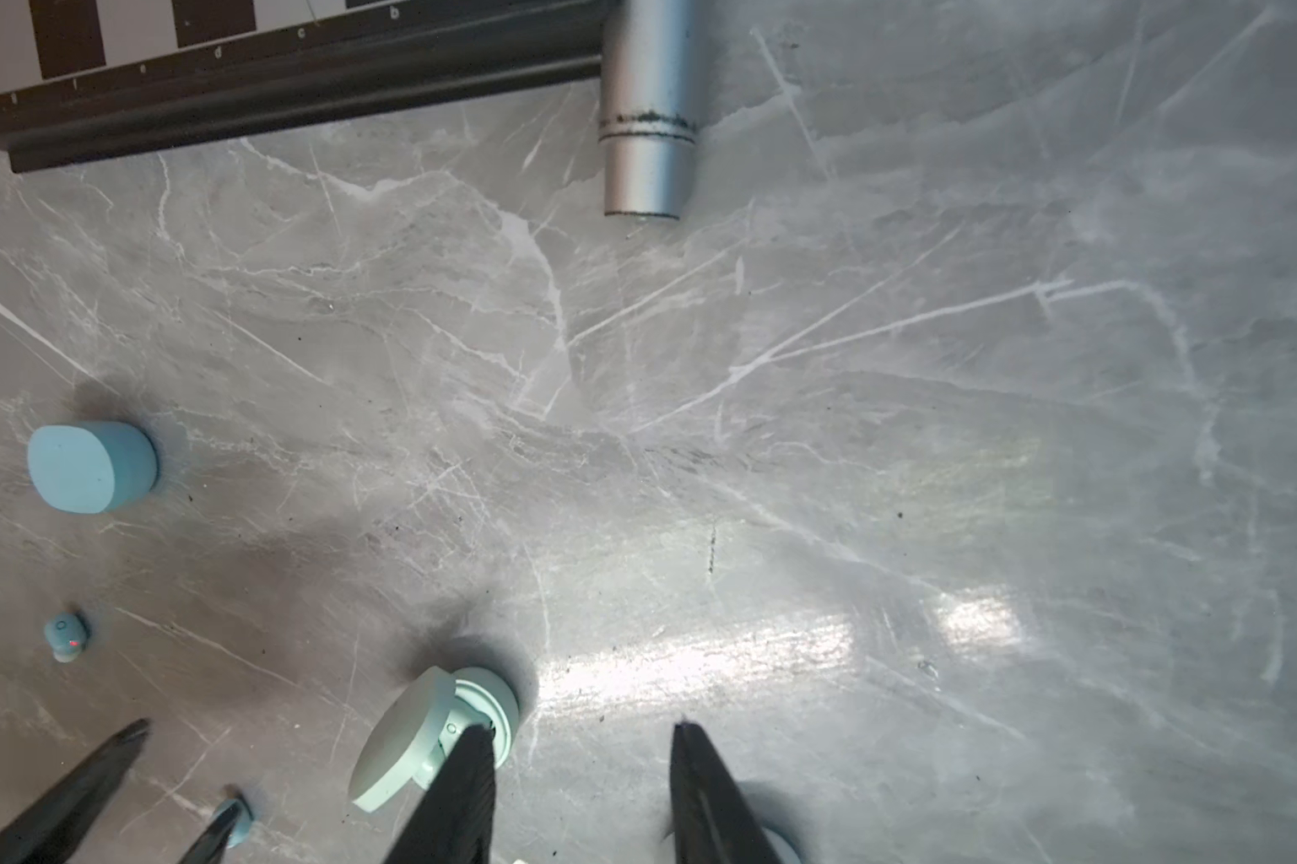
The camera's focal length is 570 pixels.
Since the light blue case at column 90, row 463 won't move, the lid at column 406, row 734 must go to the left in the image to meet it.
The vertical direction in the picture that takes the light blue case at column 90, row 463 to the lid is down.
